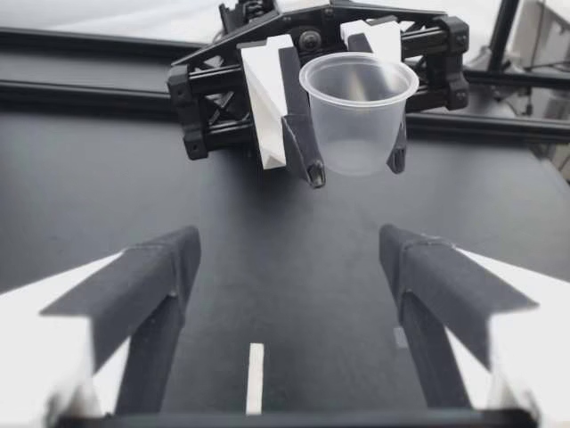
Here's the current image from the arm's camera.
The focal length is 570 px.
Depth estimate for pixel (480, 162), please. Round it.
0.59 m
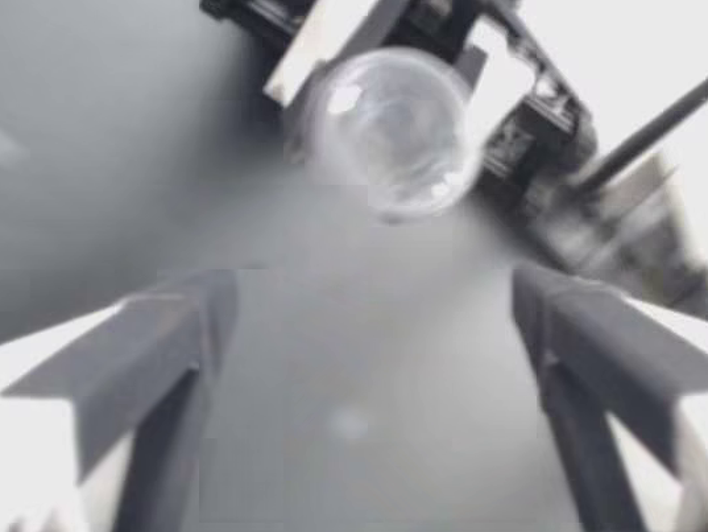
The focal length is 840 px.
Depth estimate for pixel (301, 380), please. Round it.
0.41 m
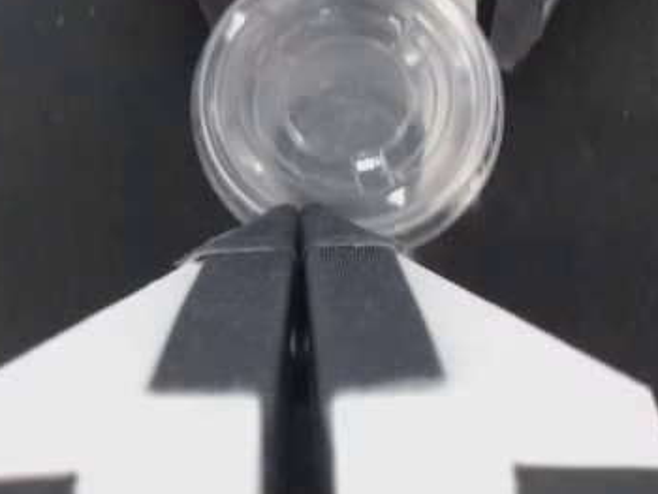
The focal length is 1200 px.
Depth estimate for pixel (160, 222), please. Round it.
0.20 m
